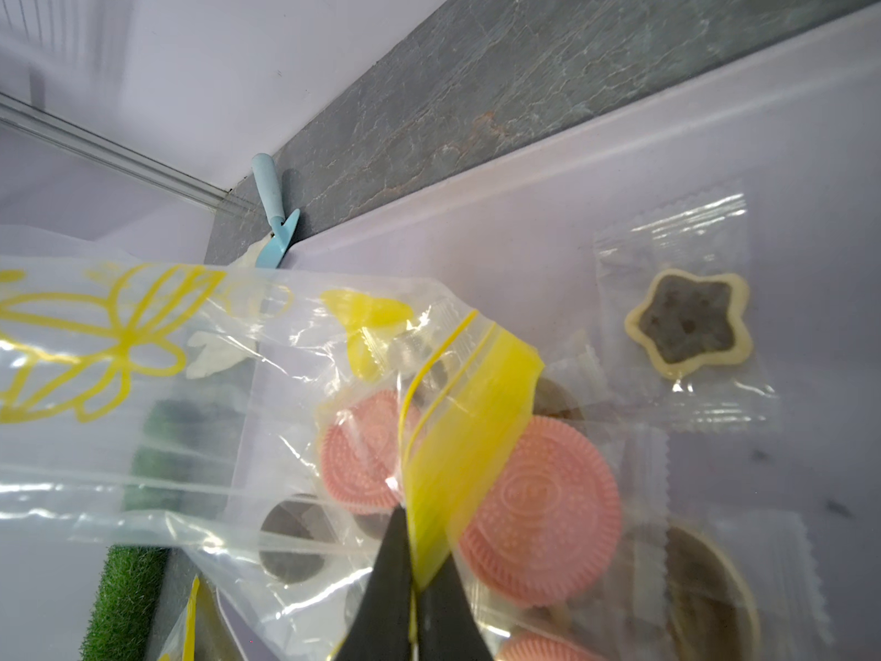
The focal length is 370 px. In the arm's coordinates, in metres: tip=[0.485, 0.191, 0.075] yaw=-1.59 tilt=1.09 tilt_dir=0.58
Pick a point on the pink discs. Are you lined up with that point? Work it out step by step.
Pink discs: at (542, 508)
Where the gripper would land if it went straight down: (528, 516)
Gap right in the picture: about 0.024 m
Gap up in the picture: about 0.005 m
Picture right, in the arm's axes = (cos(yaw), sin(yaw)) = (cos(-1.59), sin(-1.59)) = (-0.019, -1.000)
Picture up, in the arm's axes = (-sin(yaw), cos(yaw)) = (1.000, -0.019)
Move = gap right * picture right + gap up * picture up = 0.024 * (-0.019, -1.000) + 0.005 * (1.000, -0.019) = (0.005, -0.024) m
Goal = tip + move = (0.485, 0.191) + (0.005, -0.024) = (0.490, 0.167) m
Length of the move = sqrt(0.005^2 + (-0.024)^2) = 0.025 m
Lined up (within 0.02 m)? 0.025 >= 0.02, so no
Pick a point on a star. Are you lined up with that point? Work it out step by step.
Star: at (688, 326)
Where the gripper would land if it went straight down: (528, 516)
Gap right in the picture: about 0.058 m
Gap up in the picture: about 0.050 m
Picture right, in the arm's axes = (cos(yaw), sin(yaw)) = (cos(-1.59), sin(-1.59)) = (-0.019, -1.000)
Picture up, in the arm's axes = (-sin(yaw), cos(yaw)) = (1.000, -0.019)
Move = gap right * picture right + gap up * picture up = 0.058 * (-0.019, -1.000) + 0.050 * (1.000, -0.019) = (0.049, -0.059) m
Goal = tip + move = (0.485, 0.191) + (0.049, -0.059) = (0.534, 0.132) m
Length of the move = sqrt(0.049^2 + (-0.059)^2) = 0.077 m
Lined up (within 0.02 m)? 0.077 >= 0.02, so no
